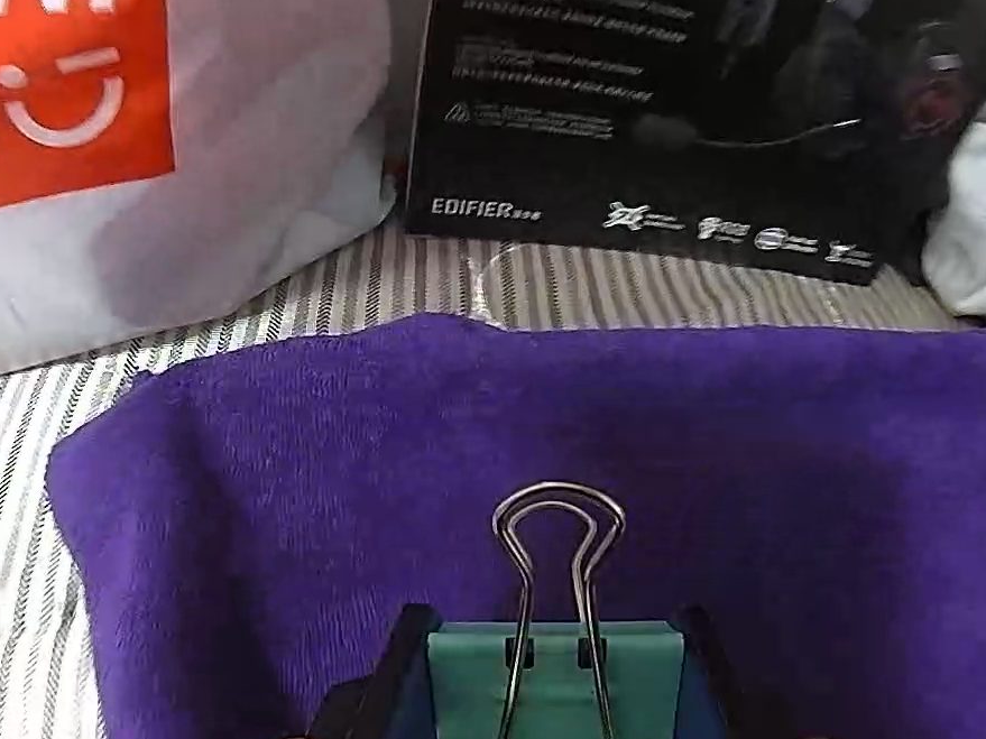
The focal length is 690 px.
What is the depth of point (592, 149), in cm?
22.1
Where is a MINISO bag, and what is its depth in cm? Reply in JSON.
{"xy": [62, 27], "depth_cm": 8.2}
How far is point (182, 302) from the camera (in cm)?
17.8
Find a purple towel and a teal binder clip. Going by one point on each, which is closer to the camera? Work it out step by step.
Purple towel: at (847, 498), depth ≈ 20.7 cm
Teal binder clip: at (542, 695), depth ≈ 10.5 cm
Compare the depths: 10.5 < 20.7
Answer: teal binder clip
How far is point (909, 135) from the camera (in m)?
0.221
